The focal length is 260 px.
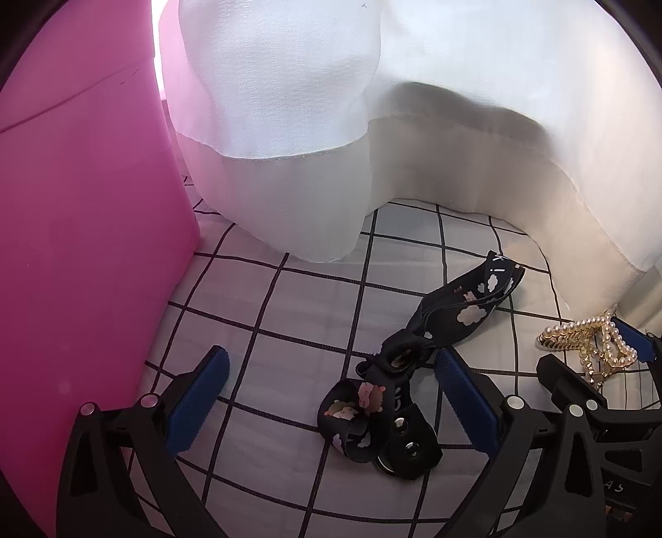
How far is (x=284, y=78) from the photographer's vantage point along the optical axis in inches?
2.76

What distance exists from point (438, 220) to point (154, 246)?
0.182 meters

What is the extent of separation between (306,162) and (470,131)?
4.60 inches

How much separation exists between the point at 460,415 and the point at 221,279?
14.0 centimetres

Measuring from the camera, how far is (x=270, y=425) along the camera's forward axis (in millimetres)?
97

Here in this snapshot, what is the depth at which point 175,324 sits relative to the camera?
124 millimetres

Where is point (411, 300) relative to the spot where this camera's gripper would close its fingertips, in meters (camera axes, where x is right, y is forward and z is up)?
(0.044, 0.002, 0.022)

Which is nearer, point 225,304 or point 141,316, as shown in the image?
point 141,316

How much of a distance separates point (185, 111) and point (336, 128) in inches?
3.00

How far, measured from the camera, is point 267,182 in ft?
0.357

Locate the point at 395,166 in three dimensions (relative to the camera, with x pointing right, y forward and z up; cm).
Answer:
(4.5, 16.0, 7.6)

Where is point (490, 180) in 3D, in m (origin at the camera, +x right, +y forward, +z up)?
(0.118, 0.151, 0.071)

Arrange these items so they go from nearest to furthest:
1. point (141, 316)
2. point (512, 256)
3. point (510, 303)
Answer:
point (141, 316) → point (510, 303) → point (512, 256)

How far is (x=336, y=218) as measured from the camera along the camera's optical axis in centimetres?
13.0

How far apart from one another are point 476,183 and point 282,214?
14.2 centimetres

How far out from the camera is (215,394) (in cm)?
9.1

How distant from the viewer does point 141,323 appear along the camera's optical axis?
10.5 centimetres

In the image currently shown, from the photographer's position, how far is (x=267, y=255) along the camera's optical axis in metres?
0.150

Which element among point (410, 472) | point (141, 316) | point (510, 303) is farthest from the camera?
point (510, 303)

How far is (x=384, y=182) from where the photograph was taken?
16.6cm

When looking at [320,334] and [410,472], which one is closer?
[410,472]

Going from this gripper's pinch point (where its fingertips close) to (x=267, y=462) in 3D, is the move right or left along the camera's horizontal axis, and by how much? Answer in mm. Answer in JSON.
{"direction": "left", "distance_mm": 27}

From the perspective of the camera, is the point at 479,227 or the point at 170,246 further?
the point at 479,227

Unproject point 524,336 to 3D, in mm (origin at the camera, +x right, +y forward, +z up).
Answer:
(116, 116, -36)

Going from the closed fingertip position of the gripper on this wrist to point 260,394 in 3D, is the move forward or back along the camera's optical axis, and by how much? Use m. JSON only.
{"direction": "back", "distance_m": 0.025}

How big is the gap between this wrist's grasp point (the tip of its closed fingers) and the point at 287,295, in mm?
34

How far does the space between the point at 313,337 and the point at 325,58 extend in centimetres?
12.2
